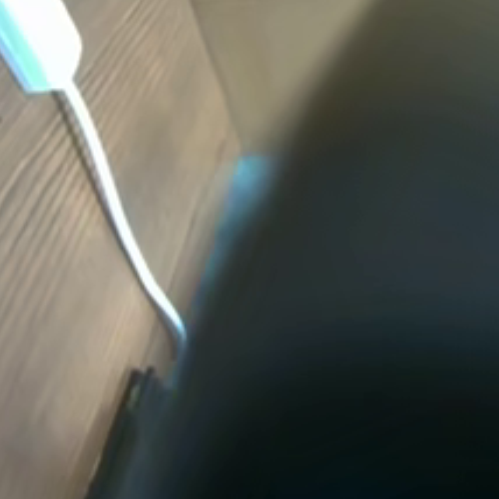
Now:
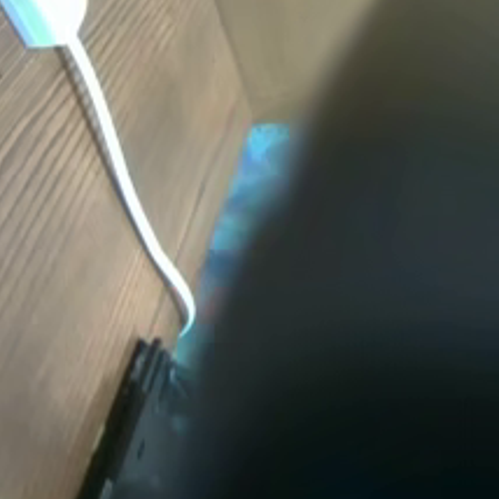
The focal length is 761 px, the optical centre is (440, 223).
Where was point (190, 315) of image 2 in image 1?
[182, 343]
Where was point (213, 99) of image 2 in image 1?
[203, 135]
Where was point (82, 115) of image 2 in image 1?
[78, 155]
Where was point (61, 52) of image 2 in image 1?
[57, 96]
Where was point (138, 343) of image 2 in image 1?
[133, 374]
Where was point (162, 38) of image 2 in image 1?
[153, 79]
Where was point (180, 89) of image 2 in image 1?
[171, 127]
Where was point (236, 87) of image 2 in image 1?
[226, 123]
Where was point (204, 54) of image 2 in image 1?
[193, 93]
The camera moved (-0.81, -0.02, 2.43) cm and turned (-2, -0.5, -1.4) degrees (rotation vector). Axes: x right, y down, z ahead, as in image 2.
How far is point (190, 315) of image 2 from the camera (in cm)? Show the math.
Same point in image 1: (182, 343)
Lens distortion: small
With the camera's turn undone = (182, 343) rotated by (2, 0.5, 1.4) degrees = (188, 309)
Shift in y = 309 - 315 = -6 px, too small to triangulate
Depth ≈ 69.8 cm
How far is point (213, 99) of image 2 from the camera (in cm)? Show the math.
Same point in image 1: (203, 135)
Lens distortion: small
With the camera's turn undone = (203, 135) rotated by (2, 0.5, 1.4) degrees = (212, 103)
Shift in y = 103 - 99 = 4 px, too small to triangulate
Depth ≈ 80.6 cm
